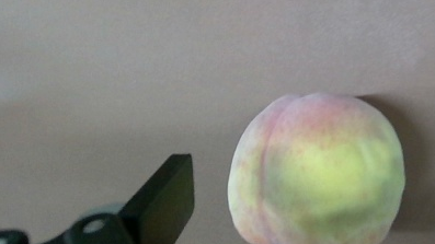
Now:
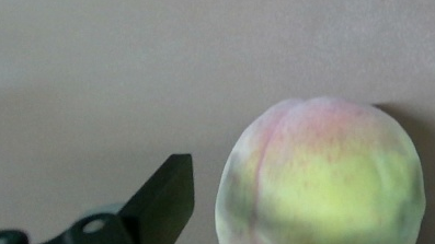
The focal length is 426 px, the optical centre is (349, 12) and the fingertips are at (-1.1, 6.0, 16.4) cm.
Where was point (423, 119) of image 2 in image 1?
[404, 108]
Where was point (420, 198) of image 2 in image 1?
[400, 176]
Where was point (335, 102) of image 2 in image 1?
[326, 98]
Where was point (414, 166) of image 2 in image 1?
[395, 150]
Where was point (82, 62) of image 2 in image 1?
[93, 63]
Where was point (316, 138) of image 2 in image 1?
[311, 130]
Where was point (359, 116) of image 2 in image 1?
[347, 110]
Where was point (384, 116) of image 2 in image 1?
[368, 108]
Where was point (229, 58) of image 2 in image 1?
[231, 57]
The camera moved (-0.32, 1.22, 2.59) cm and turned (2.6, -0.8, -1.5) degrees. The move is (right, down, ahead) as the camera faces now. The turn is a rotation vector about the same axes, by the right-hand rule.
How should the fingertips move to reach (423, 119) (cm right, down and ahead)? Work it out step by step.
Match in image 1: (404, 108)
Lens distortion: small
Corrected for the turn = (404, 108) rotated by (-2.6, 0.8, 1.5) degrees = (408, 130)
Shift in x = 408 - 423 = -15 px
Pixels from centre = 408 - 349 = 59 px
Depth = (focal length × move right - pixels from centre × move ahead) / shift = (426 × (-0.32) - 59 × 2.59) / (-15) = (-136.32 - 152.81) / (-15) = -289.13 / (-15) = 19.3 cm
Right of the camera = (x - centre x) × depth / focal length = (423 - 349) × 19.3 / 426 = 3.4 cm
Down from the camera = (y - centre y) × depth / focal length = (119 - 12) × 19.3 / 426 = 4.8 cm
Offset = (right, down, depth) - fingertips = (3.4, 4.8, 19.3) - (-1.1, 6.0, 16.4) = (4.5, -1.2, 2.9) cm
Between the fingers? no
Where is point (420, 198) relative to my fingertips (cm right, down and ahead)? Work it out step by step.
Match in image 1: (400, 176)
Lens distortion: small
Corrected for the turn = (400, 176) rotated by (-2.6, 0.8, 1.5) degrees = (402, 200)
Shift in x = 402 - 420 = -18 px
Pixels from centre = 402 - 349 = 53 px
Depth = (focal length × move right - pixels from centre × move ahead) / shift = (426 × (-0.32) - 53 × 2.59) / (-18) = (-136.32 - 137.27) / (-18) = -273.59 / (-18) = 15.2 cm
Right of the camera = (x - centre x) × depth / focal length = (420 - 349) × 15.2 / 426 = 2.5 cm
Down from the camera = (y - centre y) × depth / focal length = (198 - 12) × 15.2 / 426 = 6.6 cm
Offset = (right, down, depth) - fingertips = (2.5, 6.6, 15.2) - (-1.1, 6.0, 16.4) = (3.6, 0.6, -1.2) cm
Between the fingers? maybe
